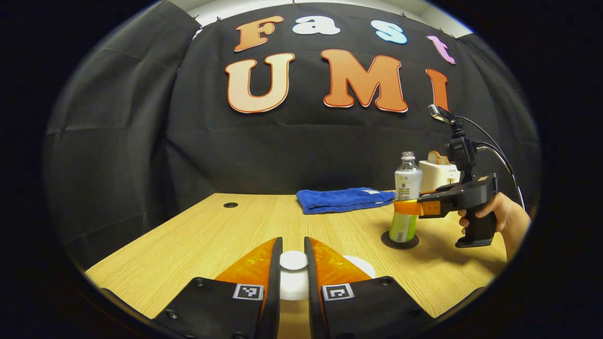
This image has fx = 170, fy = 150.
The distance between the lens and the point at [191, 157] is 66.5 centimetres.
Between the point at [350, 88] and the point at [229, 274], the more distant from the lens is the point at [350, 88].
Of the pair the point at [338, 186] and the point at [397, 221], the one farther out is the point at [338, 186].
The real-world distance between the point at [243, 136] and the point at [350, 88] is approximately 51.5 centimetres.
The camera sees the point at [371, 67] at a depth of 56.6 centimetres.
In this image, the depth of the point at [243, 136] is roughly 67.4 centimetres.
